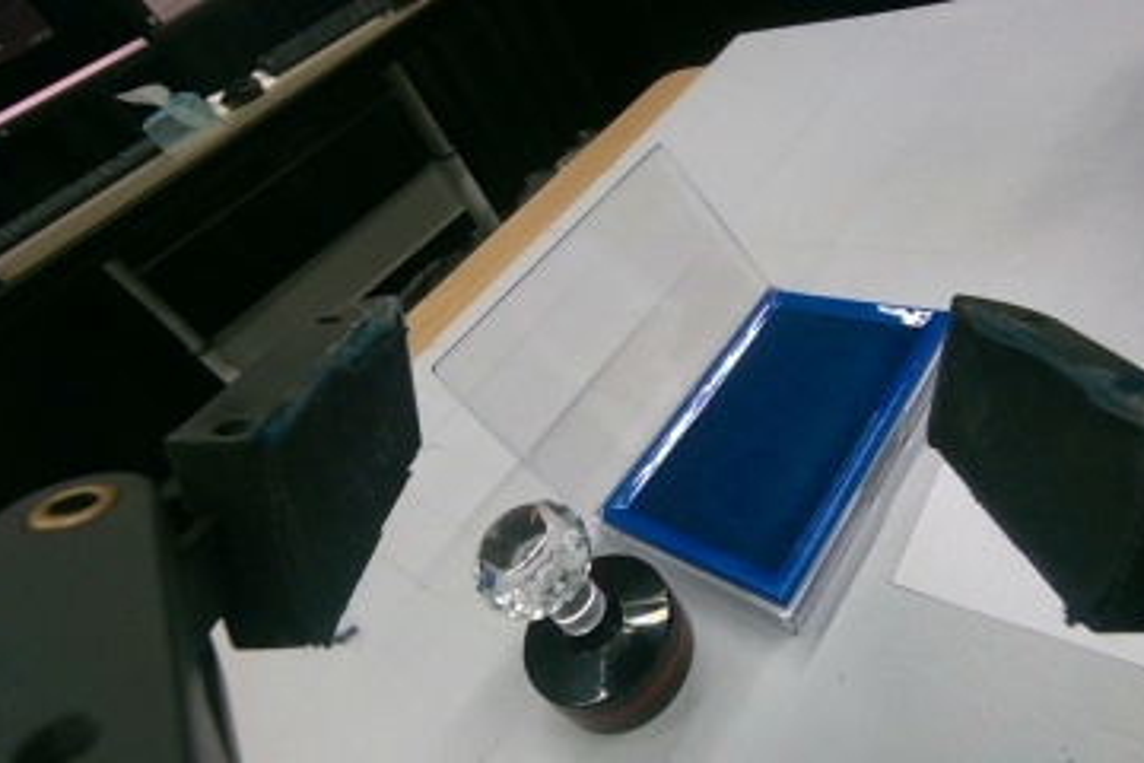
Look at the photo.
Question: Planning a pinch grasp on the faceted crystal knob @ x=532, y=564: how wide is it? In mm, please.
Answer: The faceted crystal knob @ x=532, y=564: about 31 millimeters.

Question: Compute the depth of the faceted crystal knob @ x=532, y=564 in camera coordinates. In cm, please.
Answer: Somewhere near 18.5 centimeters.

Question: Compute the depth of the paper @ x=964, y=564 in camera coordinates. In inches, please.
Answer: Close to 8.3 inches.

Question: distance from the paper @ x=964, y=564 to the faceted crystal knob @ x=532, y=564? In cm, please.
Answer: roughly 13.1 centimeters

